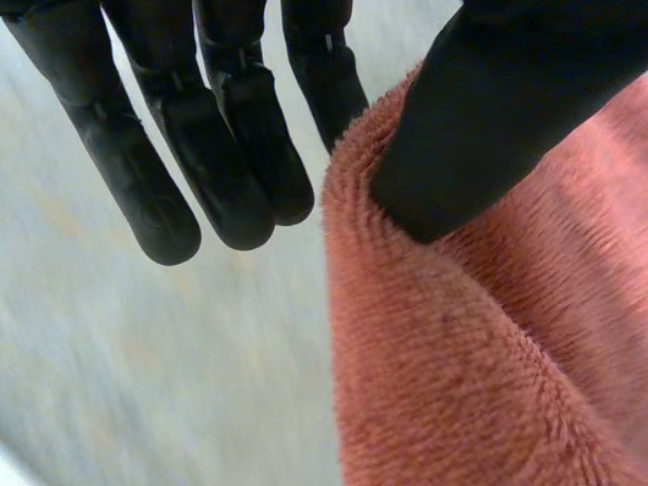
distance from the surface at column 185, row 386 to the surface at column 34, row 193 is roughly 11.2 in
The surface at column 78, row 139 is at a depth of 21.7 in.
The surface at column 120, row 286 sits 21.0 in from the camera.
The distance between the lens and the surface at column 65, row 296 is 20.8 in.
